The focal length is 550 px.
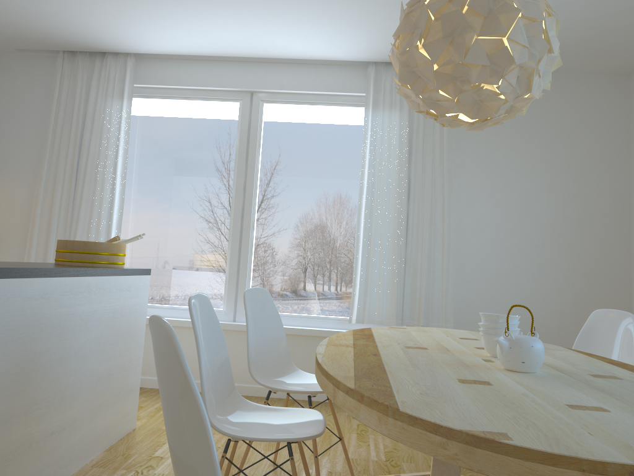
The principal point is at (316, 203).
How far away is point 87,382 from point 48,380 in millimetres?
369

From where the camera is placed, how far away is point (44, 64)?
4718 millimetres

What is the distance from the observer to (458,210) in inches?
171

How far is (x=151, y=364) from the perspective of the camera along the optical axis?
171 inches

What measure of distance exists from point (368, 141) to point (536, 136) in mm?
1342

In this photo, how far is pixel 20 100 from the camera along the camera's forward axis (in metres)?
4.69

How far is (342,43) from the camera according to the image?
13.5 ft

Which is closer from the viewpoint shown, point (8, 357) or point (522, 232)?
point (8, 357)

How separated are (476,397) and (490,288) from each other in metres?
3.08

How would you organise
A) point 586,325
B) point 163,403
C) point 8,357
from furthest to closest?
point 586,325 → point 8,357 → point 163,403

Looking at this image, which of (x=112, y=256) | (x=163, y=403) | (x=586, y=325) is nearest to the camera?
(x=163, y=403)

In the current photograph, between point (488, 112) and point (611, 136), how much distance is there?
2909 millimetres

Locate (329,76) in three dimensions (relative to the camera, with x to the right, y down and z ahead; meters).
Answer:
(0.11, -1.05, 4.55)

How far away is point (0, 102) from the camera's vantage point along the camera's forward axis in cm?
470

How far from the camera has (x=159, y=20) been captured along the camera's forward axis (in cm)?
391

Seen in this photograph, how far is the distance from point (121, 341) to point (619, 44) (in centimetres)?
381

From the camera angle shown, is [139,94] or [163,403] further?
[139,94]

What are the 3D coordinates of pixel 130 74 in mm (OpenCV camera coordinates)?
(-1575, -1090, 4623)

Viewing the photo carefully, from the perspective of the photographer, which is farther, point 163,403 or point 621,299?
point 621,299

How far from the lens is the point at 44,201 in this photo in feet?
14.8

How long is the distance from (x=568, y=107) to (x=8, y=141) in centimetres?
465

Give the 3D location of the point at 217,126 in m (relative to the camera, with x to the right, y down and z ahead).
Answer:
(-0.84, -0.65, 4.65)

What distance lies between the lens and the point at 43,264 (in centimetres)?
269
